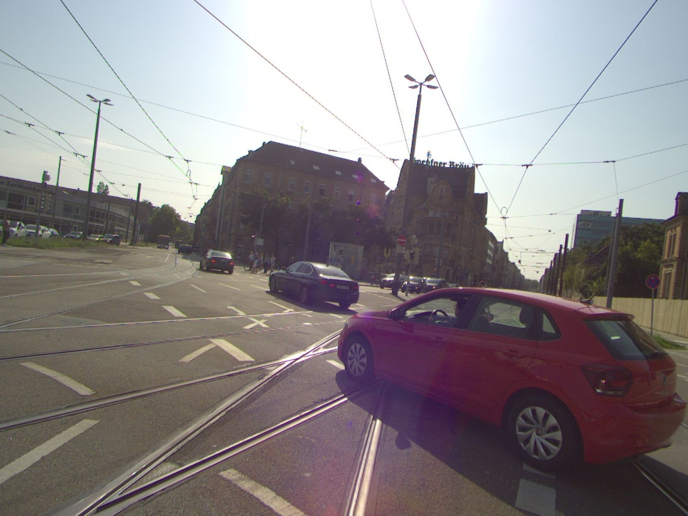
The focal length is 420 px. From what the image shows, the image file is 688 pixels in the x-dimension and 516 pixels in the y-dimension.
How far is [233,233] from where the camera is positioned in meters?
67.2

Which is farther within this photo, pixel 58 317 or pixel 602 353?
pixel 58 317

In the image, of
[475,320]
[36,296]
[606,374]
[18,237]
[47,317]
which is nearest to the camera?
[606,374]

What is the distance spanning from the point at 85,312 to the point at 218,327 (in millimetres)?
2484

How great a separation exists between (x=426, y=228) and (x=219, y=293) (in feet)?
222

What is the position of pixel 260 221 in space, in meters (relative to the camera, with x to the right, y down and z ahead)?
(-11.71, -4.90, 60.04)

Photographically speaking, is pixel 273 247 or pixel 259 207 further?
pixel 273 247

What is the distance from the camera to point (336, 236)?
2477 inches

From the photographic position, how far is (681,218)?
42894 millimetres

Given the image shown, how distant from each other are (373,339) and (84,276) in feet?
41.9

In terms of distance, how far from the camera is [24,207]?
6533cm

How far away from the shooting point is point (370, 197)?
242 ft

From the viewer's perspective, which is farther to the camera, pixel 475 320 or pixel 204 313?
pixel 204 313

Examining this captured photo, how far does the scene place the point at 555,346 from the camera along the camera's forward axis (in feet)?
11.8

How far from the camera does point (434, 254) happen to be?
76994 mm

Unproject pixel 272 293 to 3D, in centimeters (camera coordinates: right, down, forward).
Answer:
(-287, 137, 1702)

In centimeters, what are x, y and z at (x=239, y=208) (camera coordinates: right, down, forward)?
(-1633, -742, 6710)

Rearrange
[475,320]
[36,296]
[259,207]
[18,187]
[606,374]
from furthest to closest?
[18,187] > [259,207] > [36,296] > [475,320] > [606,374]

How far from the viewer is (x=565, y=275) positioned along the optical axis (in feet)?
171

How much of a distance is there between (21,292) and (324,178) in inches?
2476

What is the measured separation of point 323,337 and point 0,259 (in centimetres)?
1492

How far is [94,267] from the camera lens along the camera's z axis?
1895 cm

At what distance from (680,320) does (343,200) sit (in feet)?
175
